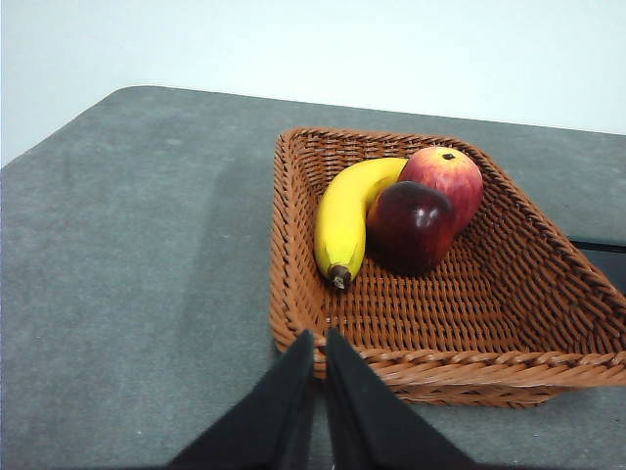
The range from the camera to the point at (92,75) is 26.3in.
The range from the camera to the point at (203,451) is 2.8in.
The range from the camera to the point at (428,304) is 12.2in.
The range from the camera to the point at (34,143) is 28.3in.
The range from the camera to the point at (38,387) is 9.3in.
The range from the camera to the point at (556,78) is 27.0in.
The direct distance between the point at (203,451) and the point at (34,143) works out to 31.8in.
